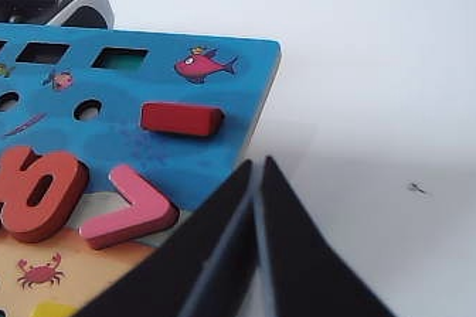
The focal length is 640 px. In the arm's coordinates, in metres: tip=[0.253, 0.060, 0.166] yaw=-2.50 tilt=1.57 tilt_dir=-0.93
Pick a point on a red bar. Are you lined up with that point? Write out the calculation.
Red bar: pixel (163, 116)
Spot straight below the gripper: below the picture
Gap right in the picture ≈ -0.050 m
Gap up in the picture ≈ 0.120 m
Picture right, in the arm's axes = (cos(yaw), sin(yaw)) = (cos(-2.50), sin(-2.50)) = (-0.801, -0.598)
Picture up, in the arm's axes = (-sin(yaw), cos(yaw)) = (0.598, -0.801)
Move = gap right × picture right + gap up × picture up = -0.050 × (-0.801, -0.598) + 0.120 × (0.598, -0.801) = (0.112, -0.066) m
Target = tip + move = (0.253, 0.060) + (0.112, -0.066) = (0.365, -0.006) m
Distance to move = √(0.112² + (-0.066)²) = 0.130 m
Lined up (within 0.02 m)? 0.130 ≥ 0.02, so no
